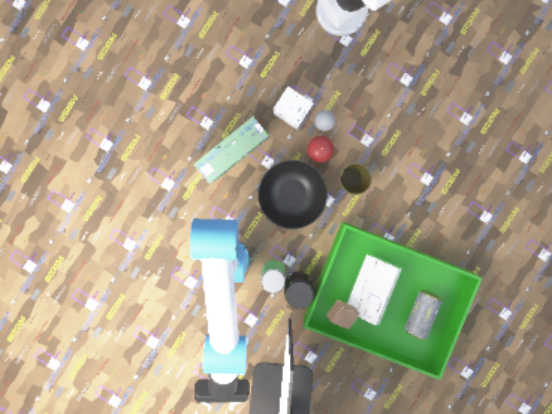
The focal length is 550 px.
As far as I can tell, the can at pixel [273, 277] is 1.44 meters from the camera.
Measured from the camera, the cup at pixel [355, 178] is 1.53 meters away.
The z-distance from the camera to the bowl at pixel [292, 195] is 1.54 meters.
The estimated depth of the box at pixel [232, 150] from the camera is 1.38 meters.
Compared with the spot at [225, 229], the spot at [313, 153] is farther from the lens by 0.34 meters.
